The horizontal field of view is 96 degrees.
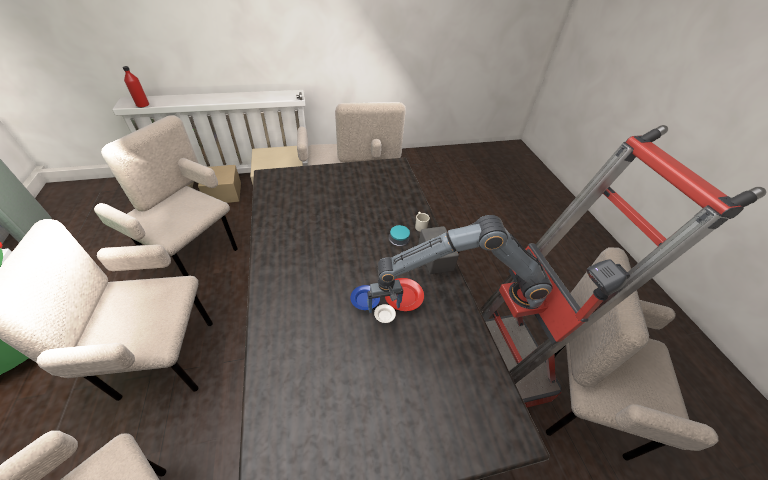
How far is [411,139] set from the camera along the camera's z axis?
4.012 metres

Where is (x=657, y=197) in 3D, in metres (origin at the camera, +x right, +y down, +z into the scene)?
(2.179, -0.339, 2.745)

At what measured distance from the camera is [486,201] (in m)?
3.463

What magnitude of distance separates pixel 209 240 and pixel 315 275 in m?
1.601

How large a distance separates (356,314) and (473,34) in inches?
120.22

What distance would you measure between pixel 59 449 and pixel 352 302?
3.972ft

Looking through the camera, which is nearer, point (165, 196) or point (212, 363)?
point (212, 363)

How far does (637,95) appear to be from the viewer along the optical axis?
280.0 cm

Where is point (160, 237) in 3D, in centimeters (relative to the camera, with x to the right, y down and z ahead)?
(-145.7, -1.6, 224.5)

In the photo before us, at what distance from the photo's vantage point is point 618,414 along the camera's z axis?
59.69 inches

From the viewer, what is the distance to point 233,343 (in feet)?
7.496

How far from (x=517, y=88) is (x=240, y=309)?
361.0 cm

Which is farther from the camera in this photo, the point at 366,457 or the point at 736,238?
the point at 736,238

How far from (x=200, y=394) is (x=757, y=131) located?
12.179 ft

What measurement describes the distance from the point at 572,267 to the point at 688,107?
54.46 inches

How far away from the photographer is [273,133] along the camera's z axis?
3294mm

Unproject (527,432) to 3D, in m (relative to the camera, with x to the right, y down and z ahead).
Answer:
(0.546, 0.733, 1.311)

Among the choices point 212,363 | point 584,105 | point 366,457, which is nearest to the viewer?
point 366,457

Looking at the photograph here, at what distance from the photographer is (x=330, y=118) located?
3608mm

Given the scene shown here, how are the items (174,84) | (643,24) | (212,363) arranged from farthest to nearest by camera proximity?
(174,84), (643,24), (212,363)

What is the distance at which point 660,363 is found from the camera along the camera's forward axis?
71.54 inches

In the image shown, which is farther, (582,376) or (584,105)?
(584,105)

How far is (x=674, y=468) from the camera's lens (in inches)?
75.39
